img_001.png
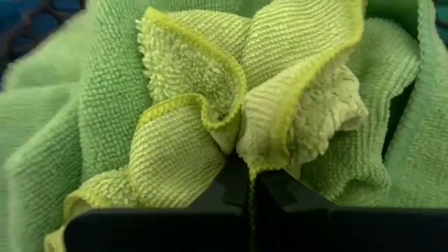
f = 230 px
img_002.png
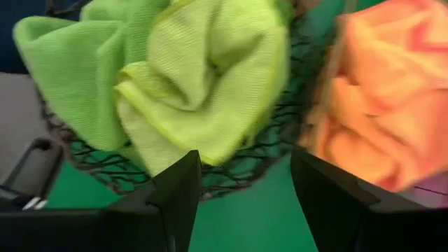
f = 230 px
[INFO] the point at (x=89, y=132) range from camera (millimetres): 235
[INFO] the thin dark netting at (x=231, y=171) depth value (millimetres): 277
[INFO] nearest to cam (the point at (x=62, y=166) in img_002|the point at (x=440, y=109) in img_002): point at (x=440, y=109) in img_002
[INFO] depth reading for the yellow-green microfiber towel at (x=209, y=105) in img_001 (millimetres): 94
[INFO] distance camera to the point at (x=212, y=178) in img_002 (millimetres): 278
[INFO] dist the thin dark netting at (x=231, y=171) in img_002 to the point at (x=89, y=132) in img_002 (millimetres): 162
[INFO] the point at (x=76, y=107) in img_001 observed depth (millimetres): 102
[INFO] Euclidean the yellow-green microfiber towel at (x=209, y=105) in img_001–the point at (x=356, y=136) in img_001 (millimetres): 62
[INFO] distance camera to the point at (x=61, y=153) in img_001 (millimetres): 100
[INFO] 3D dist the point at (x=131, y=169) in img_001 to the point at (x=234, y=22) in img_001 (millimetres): 75
